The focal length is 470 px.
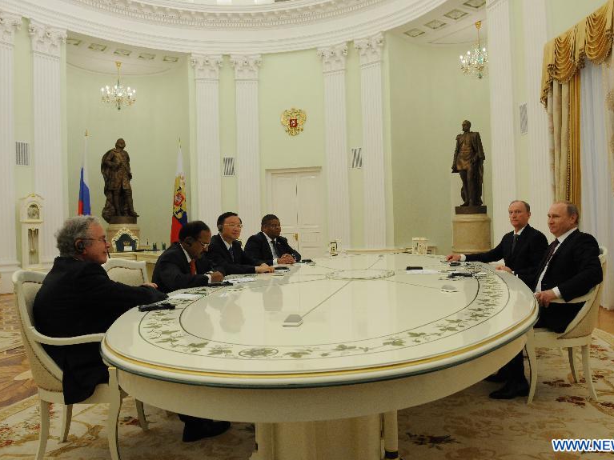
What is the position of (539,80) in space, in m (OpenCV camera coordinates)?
(3.57, -2.29, 7.12)

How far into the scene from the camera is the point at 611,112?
548cm

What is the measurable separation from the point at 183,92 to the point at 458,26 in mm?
6950

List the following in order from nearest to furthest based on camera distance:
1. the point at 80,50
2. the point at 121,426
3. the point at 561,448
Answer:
1. the point at 561,448
2. the point at 121,426
3. the point at 80,50

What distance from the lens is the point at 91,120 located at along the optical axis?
39.9ft

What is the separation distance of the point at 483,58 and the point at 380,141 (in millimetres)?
2754

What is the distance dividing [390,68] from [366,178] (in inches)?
101

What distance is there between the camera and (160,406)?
1502 millimetres

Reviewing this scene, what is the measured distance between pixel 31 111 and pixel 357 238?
7441mm

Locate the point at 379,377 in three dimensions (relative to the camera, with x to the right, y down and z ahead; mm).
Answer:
(212, 428, 1368)

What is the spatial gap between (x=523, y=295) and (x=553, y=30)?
5.90 m

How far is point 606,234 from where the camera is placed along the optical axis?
5.92m

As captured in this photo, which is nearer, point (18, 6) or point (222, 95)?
point (18, 6)

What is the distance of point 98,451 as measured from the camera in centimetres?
258

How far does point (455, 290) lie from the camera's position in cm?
270

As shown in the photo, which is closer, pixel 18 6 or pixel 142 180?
pixel 18 6

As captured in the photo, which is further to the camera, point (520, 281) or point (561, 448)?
point (520, 281)

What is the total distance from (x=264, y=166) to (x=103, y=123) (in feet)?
14.5

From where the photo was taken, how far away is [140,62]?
1216 cm

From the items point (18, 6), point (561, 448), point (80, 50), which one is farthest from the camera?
point (80, 50)

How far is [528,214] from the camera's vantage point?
4.19m

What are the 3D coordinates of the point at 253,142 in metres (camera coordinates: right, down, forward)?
(-1.32, -2.16, 11.66)

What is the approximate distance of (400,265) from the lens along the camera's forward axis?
4.40 meters
